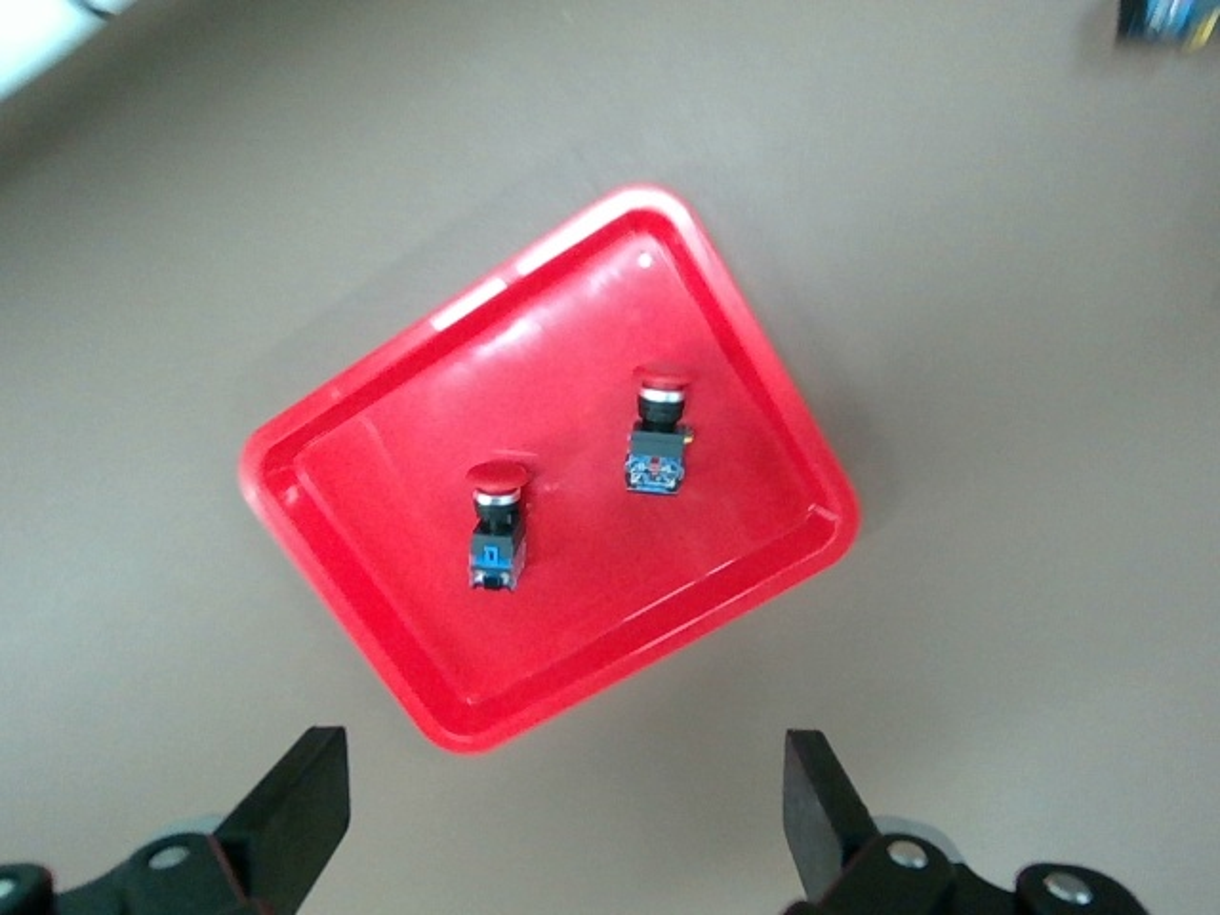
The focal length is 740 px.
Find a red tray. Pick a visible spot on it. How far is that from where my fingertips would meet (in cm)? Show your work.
Where the fingertips would meet: pixel (569, 745), depth ~ 16.4 cm
Red tray: pixel (572, 630), depth ~ 51.1 cm
Forward = object depth - fingertip depth = 51.1 - 16.4 = 34.7 cm
Right of the fingertips ~ -1.9 cm
Down from the fingertips ~ 5.1 cm
Straight-line distance = sqrt(forward**2 + right**2 + down**2) = sqrt(34.7**2 + (-1.9)**2 + 5.1**2) = 35.1 cm
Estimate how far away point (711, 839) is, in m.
0.54
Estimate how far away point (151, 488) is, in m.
0.50
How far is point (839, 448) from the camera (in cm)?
47.8
